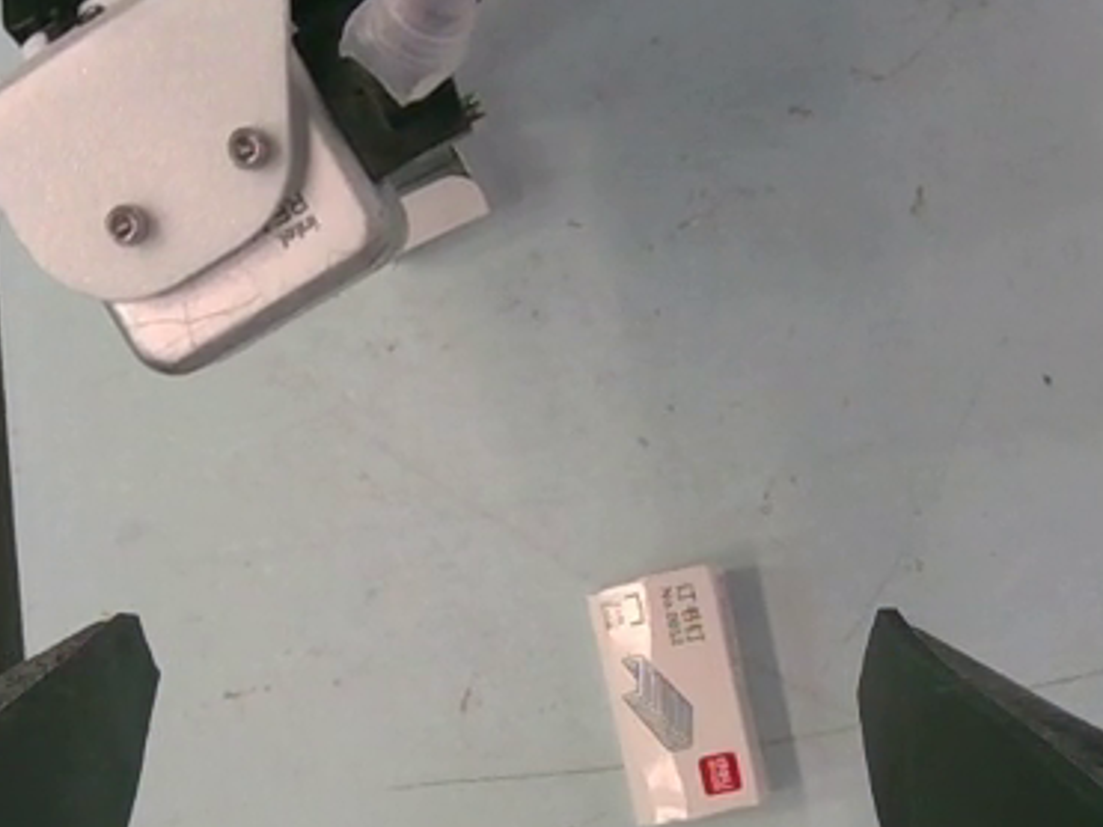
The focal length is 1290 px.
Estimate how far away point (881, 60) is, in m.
0.321
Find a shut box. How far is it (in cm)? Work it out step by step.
Pixel: (688, 691)
Endpoints: (656, 576), (703, 818)
Apparent size = √((703 - 656)² + (818 - 576)²) = 247 px
Real size ≈ 5.4 cm
Depth = focal length · real size / apparent size = 1290 · 5.4 / 247 = 28.2 cm
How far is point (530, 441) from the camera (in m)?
0.320
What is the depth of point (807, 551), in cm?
30.5
